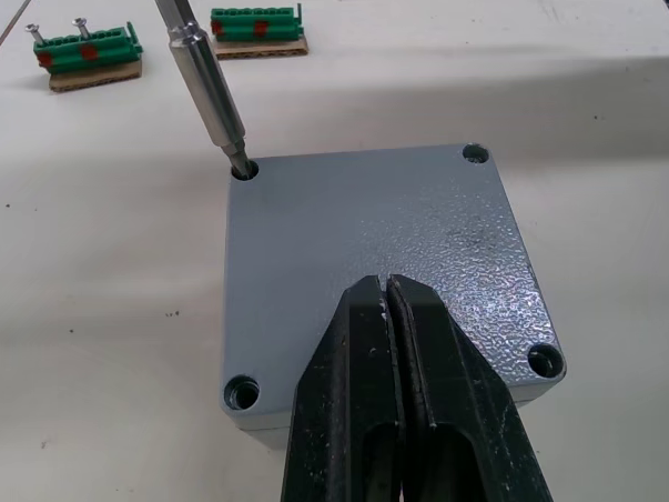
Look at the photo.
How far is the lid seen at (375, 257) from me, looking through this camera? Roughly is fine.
11 cm
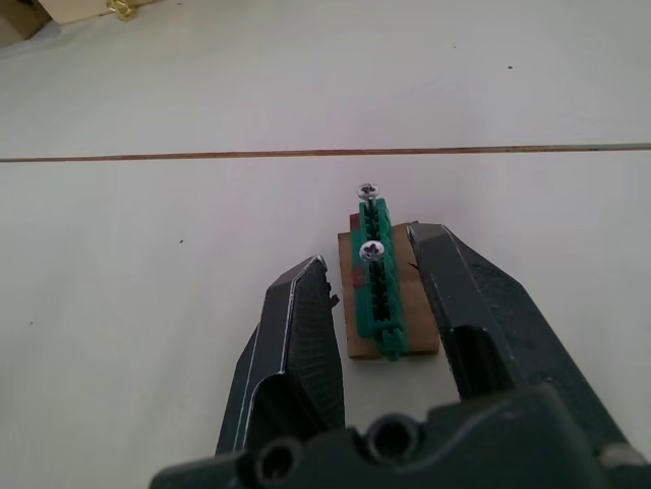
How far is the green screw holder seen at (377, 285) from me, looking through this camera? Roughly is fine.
10 cm
